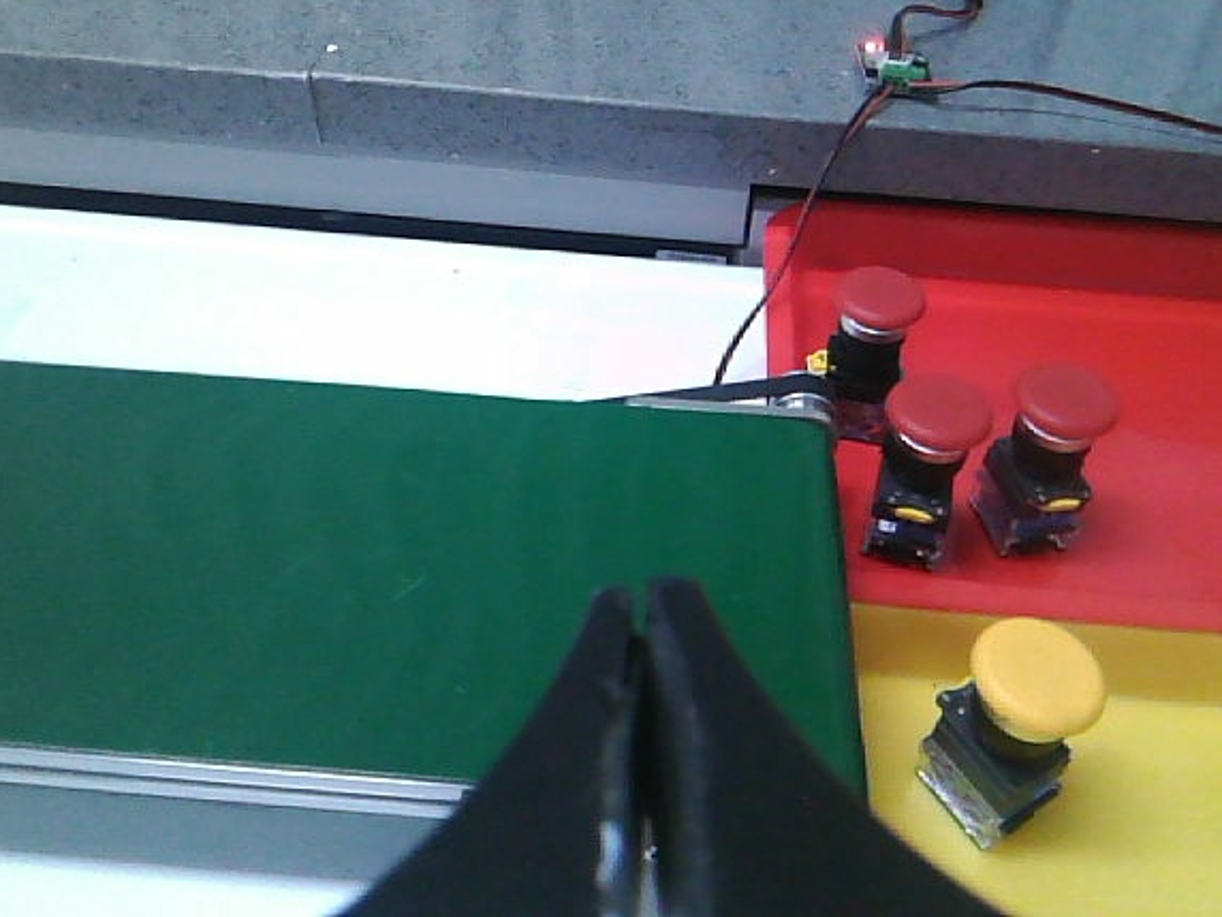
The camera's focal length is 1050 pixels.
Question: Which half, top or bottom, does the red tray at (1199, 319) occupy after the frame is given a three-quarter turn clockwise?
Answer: top

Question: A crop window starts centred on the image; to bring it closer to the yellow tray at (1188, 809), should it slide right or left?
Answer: right

